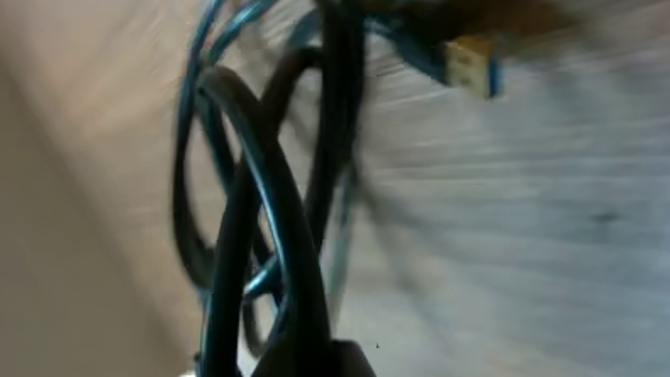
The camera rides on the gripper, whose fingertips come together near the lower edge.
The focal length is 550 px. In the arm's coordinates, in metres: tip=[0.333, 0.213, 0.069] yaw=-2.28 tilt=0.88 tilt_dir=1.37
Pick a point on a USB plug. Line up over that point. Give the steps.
USB plug: pixel (469, 67)
Spot straight below the gripper: (556, 146)
Error right in the image ≈ -0.025 m
Error up in the image ≈ 0.013 m
Image right, in the arm's axes = (cos(yaw), sin(yaw)) = (cos(-2.28), sin(-2.28)) = (-0.651, -0.759)
Image up, in the arm's axes = (-sin(yaw), cos(yaw)) = (0.759, -0.651)
Move = error right × image right + error up × image up = -0.025 × (-0.651, -0.759) + 0.013 × (0.759, -0.651) = (0.026, 0.011) m
New position = tip + move = (0.333, 0.213) + (0.026, 0.011) = (0.359, 0.224) m
Distance to move = √(0.026² + 0.011²) = 0.028 m
Lined up to begin with (within 0.02 m)? 0.028 ≥ 0.02, so no
